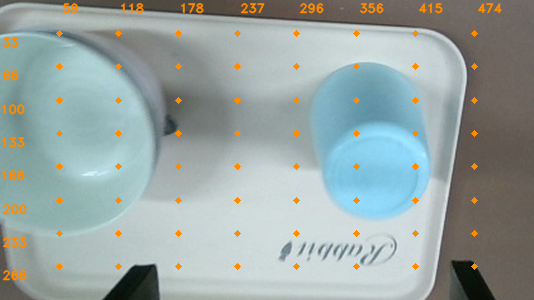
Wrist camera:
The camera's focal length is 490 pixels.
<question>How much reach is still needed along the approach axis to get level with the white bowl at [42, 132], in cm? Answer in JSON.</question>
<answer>{"value_cm": 14.9}</answer>
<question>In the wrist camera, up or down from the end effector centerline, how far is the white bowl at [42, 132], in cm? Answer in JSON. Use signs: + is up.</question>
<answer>{"up_cm": 1.9}</answer>
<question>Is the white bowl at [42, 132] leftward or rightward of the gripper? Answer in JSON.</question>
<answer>{"value": "left"}</answer>
